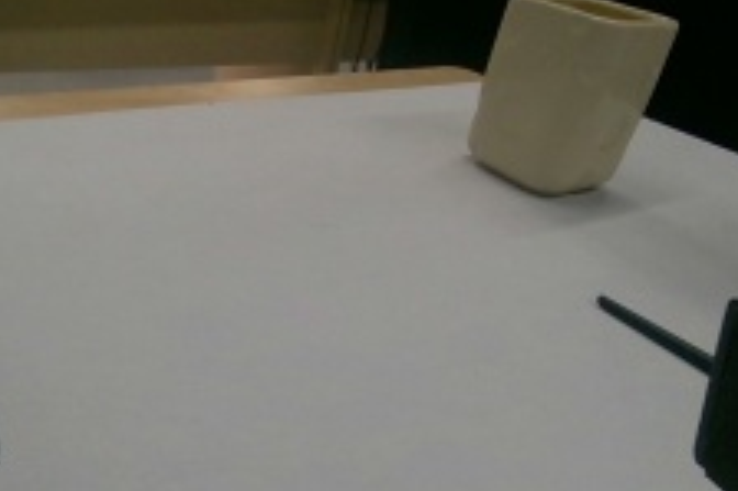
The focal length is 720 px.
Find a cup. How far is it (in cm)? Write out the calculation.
Pixel: (581, 44)
Opposite edges: (490, 67), (640, 117)
Apparent span = sqrt((640 - 490)^2 + (117 - 67)^2) = 158 px
Real span: about 9.7 cm
Distance = focal length * real span / apparent span = 720 * 9.7 / 158 = 44.2 cm
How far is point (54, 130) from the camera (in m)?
0.432
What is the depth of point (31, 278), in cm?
29.6
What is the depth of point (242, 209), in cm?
38.0
